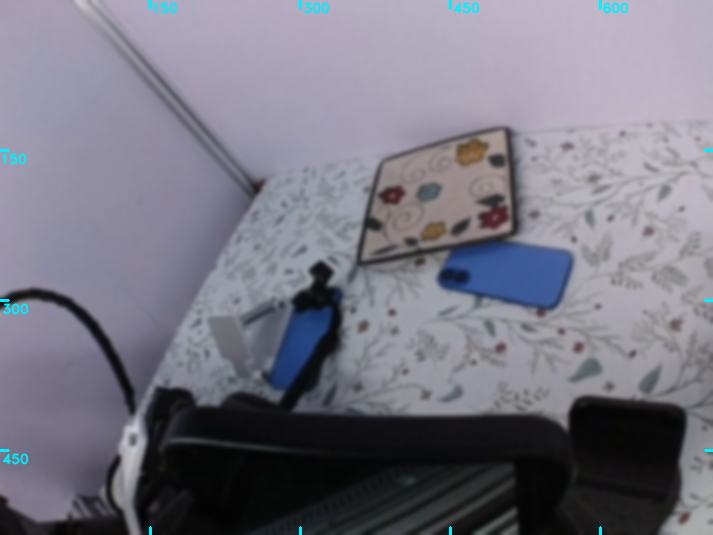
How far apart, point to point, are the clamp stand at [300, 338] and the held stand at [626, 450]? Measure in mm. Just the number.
416
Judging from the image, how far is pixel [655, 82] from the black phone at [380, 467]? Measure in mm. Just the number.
574
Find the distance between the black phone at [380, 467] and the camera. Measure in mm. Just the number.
60
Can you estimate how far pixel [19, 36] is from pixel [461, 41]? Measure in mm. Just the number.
722
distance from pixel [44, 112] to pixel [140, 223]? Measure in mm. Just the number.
280
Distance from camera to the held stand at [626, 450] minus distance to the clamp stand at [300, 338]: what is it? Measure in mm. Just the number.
-349
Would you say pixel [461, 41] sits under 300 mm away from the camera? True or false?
false
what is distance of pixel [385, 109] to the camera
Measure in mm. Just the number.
651
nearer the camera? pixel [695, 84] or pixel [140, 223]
pixel [695, 84]
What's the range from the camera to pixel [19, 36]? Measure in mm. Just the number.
526
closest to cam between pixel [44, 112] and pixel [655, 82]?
pixel [655, 82]
